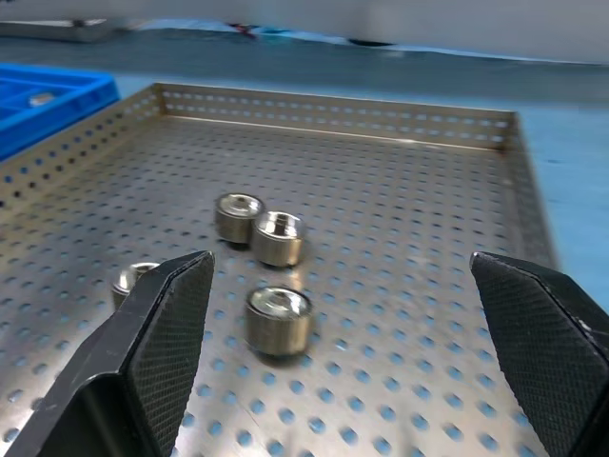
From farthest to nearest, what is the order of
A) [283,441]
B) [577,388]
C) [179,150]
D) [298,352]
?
[179,150], [298,352], [283,441], [577,388]

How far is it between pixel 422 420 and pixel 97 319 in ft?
0.612

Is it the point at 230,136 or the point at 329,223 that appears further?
the point at 230,136

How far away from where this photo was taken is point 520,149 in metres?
0.332

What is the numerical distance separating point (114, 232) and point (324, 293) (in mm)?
168

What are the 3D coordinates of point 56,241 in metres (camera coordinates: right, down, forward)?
(-0.181, 0.008, 0.279)

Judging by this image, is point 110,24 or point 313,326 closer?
point 313,326

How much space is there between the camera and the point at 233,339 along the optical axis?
20.8cm

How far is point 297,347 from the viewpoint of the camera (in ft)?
0.621

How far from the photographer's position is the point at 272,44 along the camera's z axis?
721mm

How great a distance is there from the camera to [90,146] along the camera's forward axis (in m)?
0.369

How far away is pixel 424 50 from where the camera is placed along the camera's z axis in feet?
2.124

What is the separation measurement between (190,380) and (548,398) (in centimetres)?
7.1

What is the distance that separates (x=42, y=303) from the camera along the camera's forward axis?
233 millimetres

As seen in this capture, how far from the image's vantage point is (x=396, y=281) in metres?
0.239

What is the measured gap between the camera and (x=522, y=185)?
0.992 feet

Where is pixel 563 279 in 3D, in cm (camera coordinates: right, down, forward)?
(5.4, 1.0, 7.6)

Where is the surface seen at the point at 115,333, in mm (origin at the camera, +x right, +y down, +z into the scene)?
(-31, 18, 64)

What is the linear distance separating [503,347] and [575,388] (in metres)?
0.024

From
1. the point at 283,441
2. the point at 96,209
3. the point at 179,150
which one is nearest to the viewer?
the point at 283,441

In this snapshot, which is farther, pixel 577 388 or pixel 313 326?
pixel 313 326

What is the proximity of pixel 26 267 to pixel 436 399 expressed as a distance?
0.891 ft

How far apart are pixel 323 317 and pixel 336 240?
0.229 feet
